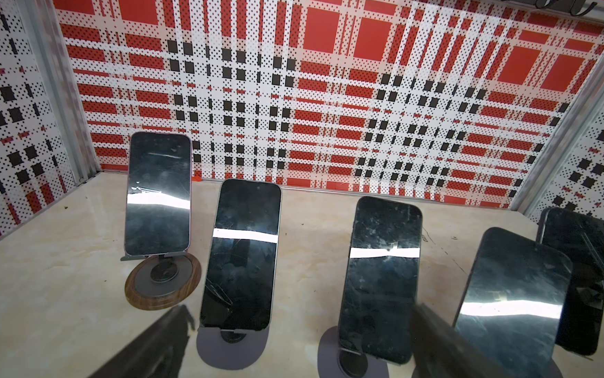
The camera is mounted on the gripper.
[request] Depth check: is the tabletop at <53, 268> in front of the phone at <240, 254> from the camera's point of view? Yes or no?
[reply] No.
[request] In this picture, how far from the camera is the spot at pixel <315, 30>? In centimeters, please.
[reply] 49.2 cm.
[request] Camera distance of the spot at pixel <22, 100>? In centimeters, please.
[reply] 41.8 cm.
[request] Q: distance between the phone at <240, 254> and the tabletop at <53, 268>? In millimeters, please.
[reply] 295 mm.
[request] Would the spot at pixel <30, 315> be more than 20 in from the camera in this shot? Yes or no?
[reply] No.
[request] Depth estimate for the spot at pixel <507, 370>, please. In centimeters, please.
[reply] 21.3 cm.
